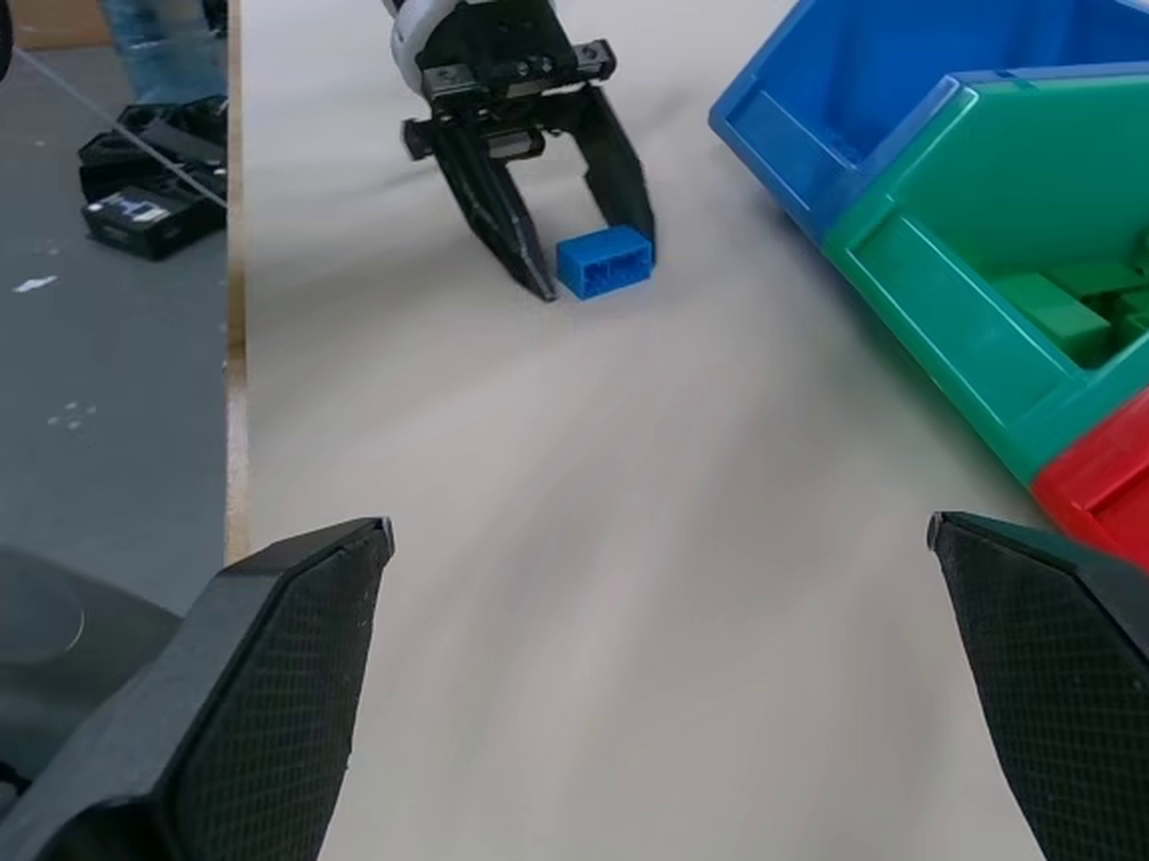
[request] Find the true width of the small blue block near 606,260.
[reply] 21 millimeters
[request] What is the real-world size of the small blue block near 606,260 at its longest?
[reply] 35 millimeters
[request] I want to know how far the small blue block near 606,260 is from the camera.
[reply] 289 millimeters
